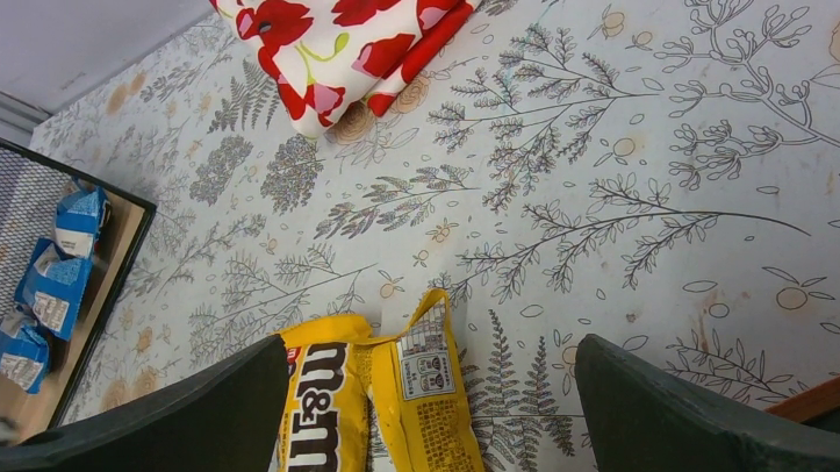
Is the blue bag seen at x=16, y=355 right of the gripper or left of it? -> left
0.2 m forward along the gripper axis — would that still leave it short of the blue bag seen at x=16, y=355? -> nope
